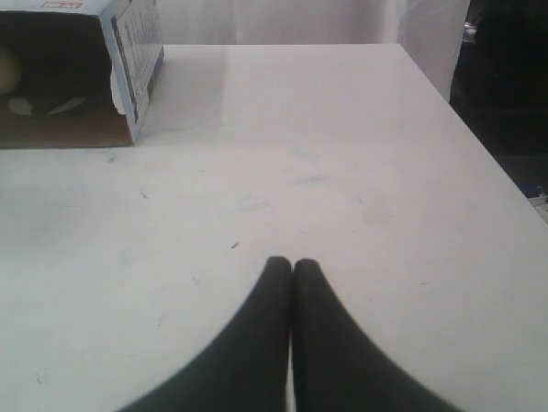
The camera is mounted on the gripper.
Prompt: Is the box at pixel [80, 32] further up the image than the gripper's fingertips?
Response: Yes.

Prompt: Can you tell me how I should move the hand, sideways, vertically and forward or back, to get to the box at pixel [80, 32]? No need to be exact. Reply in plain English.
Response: 0.18 m to the left, 0.05 m up and 0.32 m forward from the fingertips.

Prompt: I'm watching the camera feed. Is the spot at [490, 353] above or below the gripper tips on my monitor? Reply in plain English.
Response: The spot at [490, 353] appears below the gripper tips in the photo.

